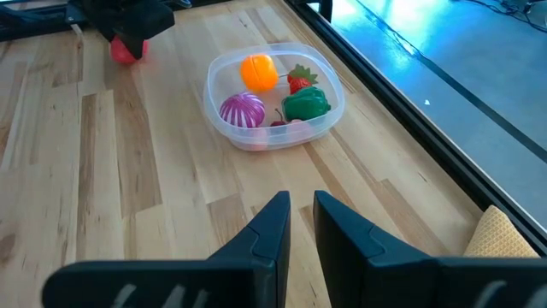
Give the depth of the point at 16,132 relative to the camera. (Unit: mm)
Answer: approx. 368 mm
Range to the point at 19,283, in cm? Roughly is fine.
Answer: approx. 25 cm
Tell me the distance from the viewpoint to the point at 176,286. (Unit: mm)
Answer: approx. 36 mm
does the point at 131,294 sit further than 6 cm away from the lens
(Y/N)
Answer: N
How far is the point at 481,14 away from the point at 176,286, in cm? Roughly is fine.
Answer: approx. 324 cm
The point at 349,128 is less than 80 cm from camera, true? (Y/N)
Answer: Y
